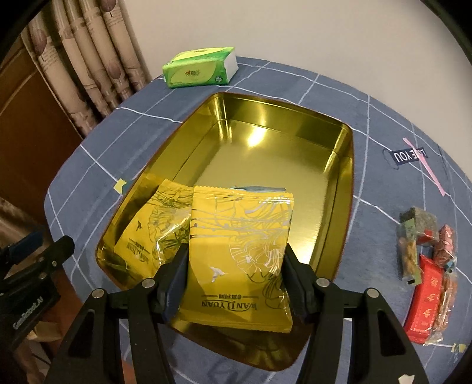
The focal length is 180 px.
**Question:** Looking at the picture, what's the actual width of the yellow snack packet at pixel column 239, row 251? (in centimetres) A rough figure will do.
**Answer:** 6 centimetres

